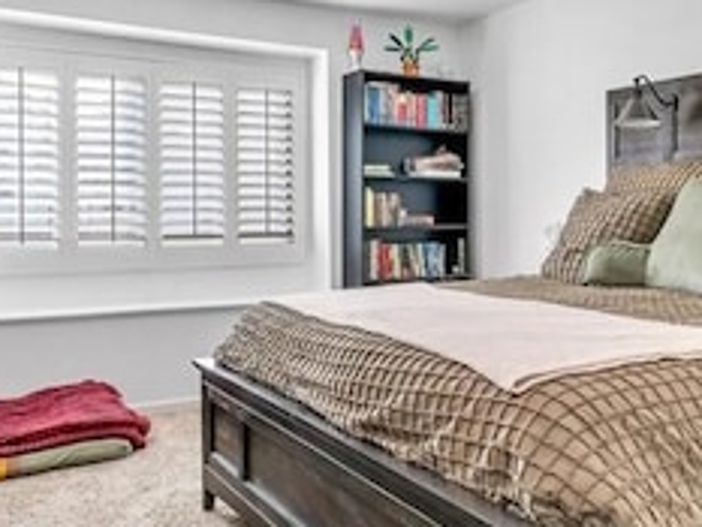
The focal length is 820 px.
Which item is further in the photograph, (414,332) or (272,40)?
(272,40)

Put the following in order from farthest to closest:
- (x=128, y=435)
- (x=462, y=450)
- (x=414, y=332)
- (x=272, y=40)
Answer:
(x=272, y=40)
(x=128, y=435)
(x=414, y=332)
(x=462, y=450)

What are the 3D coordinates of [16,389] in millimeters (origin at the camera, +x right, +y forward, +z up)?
(-1651, 4607, -623)

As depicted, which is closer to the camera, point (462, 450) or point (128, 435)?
point (462, 450)

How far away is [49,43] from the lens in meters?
4.76

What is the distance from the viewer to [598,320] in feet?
7.23

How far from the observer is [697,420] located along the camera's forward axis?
1.59m

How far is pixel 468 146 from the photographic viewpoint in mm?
5410

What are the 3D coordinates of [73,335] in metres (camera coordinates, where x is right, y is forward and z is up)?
(-1.42, 4.72, -0.36)

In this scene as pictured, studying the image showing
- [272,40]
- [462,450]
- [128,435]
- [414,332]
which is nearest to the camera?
[462,450]

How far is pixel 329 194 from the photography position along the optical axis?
5252mm

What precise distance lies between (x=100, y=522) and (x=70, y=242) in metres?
2.08

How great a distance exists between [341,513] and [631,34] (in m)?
3.00

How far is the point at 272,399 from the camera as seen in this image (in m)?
2.57

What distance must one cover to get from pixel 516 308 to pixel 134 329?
2919mm

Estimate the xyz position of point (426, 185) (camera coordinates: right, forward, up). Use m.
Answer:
(0.55, 5.51, 0.55)

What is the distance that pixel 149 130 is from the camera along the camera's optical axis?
500cm

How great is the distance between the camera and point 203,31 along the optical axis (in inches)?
190

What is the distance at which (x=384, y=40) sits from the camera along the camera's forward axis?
5.31m

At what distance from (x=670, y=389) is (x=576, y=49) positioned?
328 centimetres

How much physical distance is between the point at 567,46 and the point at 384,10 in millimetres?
1282

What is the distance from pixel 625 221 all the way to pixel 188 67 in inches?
114
